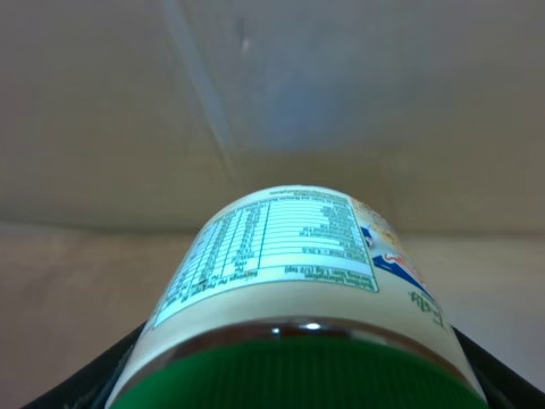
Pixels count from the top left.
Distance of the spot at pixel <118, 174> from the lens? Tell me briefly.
It's roughly 32.7 cm from the lens.

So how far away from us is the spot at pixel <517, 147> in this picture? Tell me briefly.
Its depth is about 23.2 cm.

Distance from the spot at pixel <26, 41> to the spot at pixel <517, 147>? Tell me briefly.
The distance is about 31.3 cm.

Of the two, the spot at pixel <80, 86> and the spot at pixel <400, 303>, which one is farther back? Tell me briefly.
The spot at pixel <80, 86> lies farther out.

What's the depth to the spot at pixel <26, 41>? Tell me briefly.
Estimated at 22.7 cm.

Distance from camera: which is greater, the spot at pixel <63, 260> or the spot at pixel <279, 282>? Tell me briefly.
It would be the spot at pixel <63, 260>.

